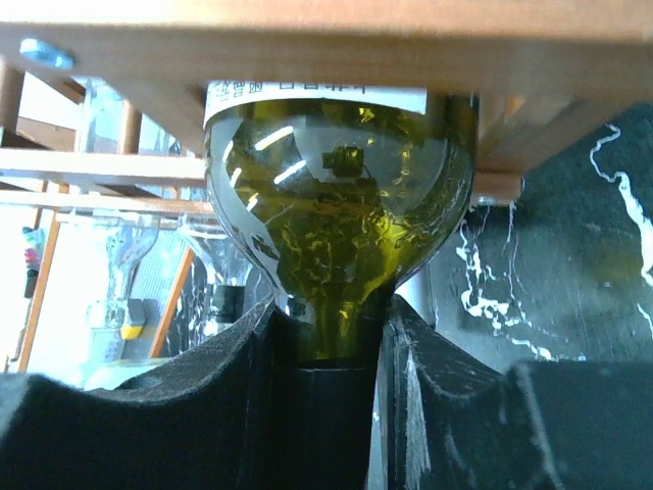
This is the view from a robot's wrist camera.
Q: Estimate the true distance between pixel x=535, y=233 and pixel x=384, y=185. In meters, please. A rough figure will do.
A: The straight-line distance between pixel x=535, y=233 and pixel x=384, y=185 is 0.17 meters.
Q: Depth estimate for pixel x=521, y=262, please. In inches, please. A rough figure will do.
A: The distance from the camera to pixel x=521, y=262 is 9 inches.
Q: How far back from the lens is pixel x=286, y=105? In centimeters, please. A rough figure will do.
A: Measured from the camera, pixel x=286, y=105 is 10 centimeters away.
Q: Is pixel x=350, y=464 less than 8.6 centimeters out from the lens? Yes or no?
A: No.
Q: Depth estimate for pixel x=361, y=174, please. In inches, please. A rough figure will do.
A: Looking through the camera, pixel x=361, y=174 is about 4 inches away.
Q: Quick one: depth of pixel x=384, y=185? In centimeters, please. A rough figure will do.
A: Pixel x=384, y=185 lies at roughly 10 centimeters from the camera.
